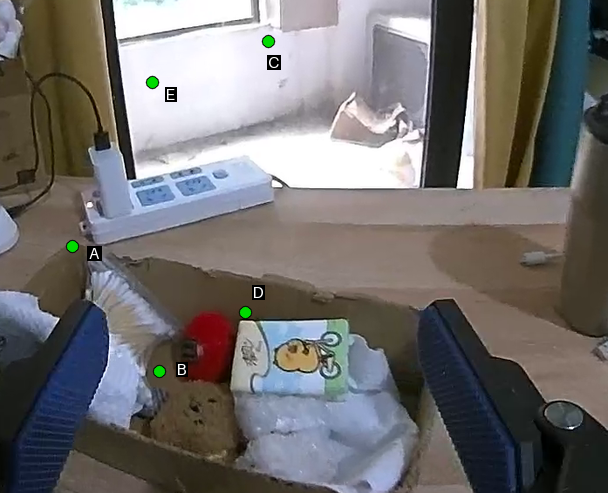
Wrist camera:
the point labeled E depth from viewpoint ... 88 inches
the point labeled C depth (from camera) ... 95 inches
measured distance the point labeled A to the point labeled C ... 89 inches
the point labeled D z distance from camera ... 13 inches
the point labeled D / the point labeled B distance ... 3 inches
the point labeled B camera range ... 14 inches
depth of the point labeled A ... 14 inches
